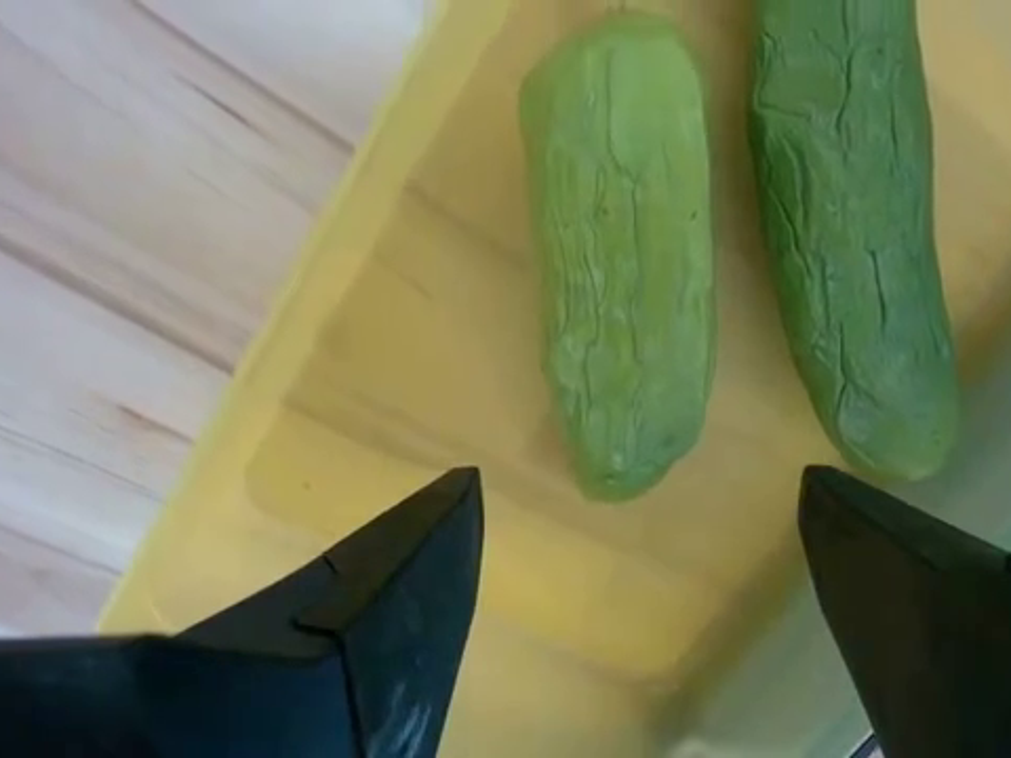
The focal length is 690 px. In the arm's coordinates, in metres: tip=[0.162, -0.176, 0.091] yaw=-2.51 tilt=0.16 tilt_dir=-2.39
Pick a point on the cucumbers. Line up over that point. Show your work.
Cucumbers: at (624, 297)
Where the gripper would land: (583, 373)
Error right in the picture ≈ 0.009 m
Error up in the picture ≈ 0.019 m
Picture right, in the arm's axes = (cos(yaw), sin(yaw)) = (cos(-2.51), sin(-2.51)) = (-0.807, -0.590)
Picture up, in the arm's axes = (-sin(yaw), cos(yaw)) = (0.590, -0.807)
Move = error right × picture right + error up × picture up = 0.009 × (-0.807, -0.590) + 0.019 × (0.590, -0.807) = (0.004, -0.021) m
Target = tip + move = (0.162, -0.176) + (0.004, -0.021) = (0.166, -0.197) m
Distance to move = √(0.004² + (-0.021)²) = 0.021 m
Already lined up (within 0.02 m)? 0.021 ≥ 0.02, so no
